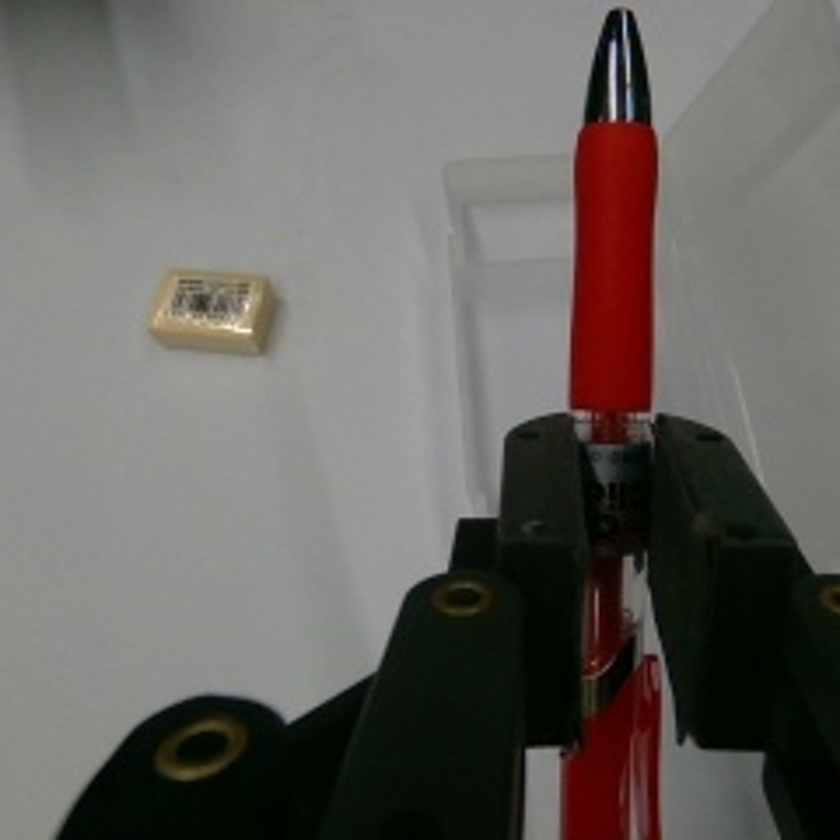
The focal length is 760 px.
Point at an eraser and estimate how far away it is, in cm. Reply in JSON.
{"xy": [211, 306], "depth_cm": 22.8}
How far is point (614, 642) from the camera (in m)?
0.09
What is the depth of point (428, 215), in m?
0.26
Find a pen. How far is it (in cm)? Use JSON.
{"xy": [610, 771], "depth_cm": 8.9}
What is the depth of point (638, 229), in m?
0.10
